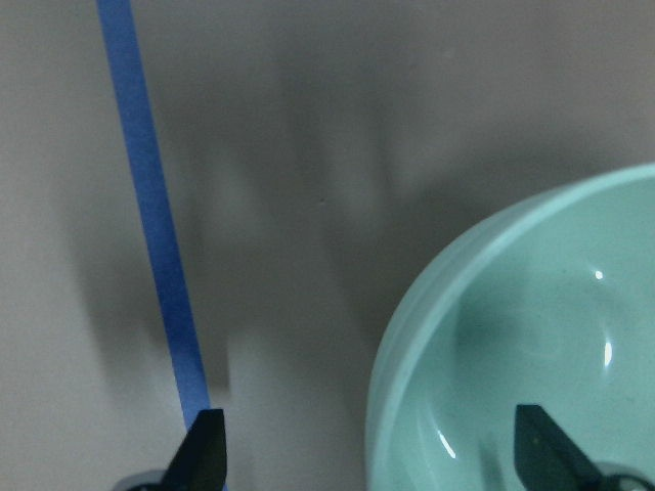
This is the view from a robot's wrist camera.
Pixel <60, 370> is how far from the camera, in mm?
Around 160 mm.
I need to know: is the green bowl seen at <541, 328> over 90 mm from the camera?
yes
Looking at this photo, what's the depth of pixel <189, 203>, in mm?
Pixel <189, 203> sits about 159 mm away.
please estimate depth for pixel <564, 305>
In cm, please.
It's about 17.7 cm away.
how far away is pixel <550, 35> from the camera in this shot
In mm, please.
Maybe 172 mm.
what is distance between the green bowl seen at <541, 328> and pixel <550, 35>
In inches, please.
Around 4.2 in, point to point.
